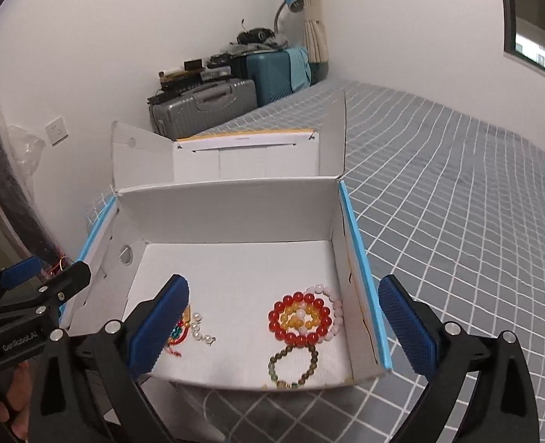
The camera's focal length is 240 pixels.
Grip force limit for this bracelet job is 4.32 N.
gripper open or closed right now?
open
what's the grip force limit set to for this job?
4.32 N
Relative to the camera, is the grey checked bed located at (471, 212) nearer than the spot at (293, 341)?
Nope
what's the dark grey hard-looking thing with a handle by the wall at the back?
It's a suitcase with some items piled on top.
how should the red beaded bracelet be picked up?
Pinch it gently by a few beads and lift slowly so the string doesn't snap or snag the other bracelets.
